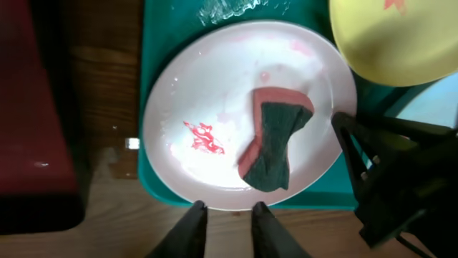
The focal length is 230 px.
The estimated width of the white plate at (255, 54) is 181 mm.
